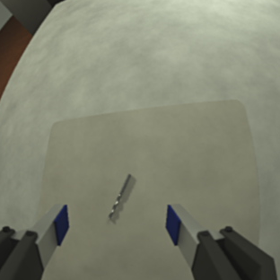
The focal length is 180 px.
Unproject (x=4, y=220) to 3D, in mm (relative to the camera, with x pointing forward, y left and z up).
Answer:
(219, 222, -138)

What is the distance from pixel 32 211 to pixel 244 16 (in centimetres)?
48.4

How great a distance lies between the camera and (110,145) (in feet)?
0.710

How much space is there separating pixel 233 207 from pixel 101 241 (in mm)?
145

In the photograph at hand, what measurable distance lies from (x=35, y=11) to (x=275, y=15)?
7.420 feet

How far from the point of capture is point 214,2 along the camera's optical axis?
27.2 cm

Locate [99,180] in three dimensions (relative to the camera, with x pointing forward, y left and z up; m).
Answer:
(0.204, 0.048, -0.047)

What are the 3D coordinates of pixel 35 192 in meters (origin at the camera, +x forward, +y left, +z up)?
(0.222, 0.150, -0.078)

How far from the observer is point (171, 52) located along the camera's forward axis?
24.7 cm

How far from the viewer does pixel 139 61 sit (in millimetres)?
256

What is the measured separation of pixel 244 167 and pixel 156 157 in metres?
0.098

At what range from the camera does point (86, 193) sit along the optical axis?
202 mm

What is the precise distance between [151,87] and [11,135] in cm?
27.5

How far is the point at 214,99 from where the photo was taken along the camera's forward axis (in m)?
0.202

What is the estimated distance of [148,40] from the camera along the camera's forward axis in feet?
0.882

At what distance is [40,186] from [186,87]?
24.3cm

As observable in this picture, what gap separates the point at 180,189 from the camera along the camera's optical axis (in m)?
0.178

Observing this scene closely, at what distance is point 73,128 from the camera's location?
0.794ft
